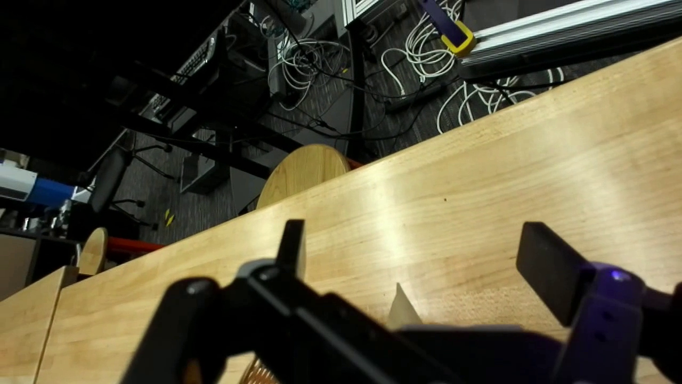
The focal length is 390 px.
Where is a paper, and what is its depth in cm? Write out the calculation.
Location: (403, 312)
Edges: (388, 316), (410, 303)
Apparent size = √((410 − 388)² + (316 − 303)²) = 26 px
True size ≈ 1.5 cm
Depth = focal length × true size ÷ apparent size = 390 × 1.5 ÷ 26 = 22.5 cm
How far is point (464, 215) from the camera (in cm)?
29.2
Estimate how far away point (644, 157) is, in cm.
22.6
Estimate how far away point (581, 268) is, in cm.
12.3
